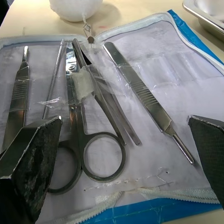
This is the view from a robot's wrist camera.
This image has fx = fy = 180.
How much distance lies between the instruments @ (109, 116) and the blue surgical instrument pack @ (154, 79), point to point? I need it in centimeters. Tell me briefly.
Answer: Close to 4.5 cm.
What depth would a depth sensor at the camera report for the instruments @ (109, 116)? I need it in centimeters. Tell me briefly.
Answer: I'd estimate 11.0 cm.
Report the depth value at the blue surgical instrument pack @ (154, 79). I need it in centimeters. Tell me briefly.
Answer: Maybe 13.0 cm.
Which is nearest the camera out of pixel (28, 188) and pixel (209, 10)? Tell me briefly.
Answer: Pixel (28, 188) is nearer.
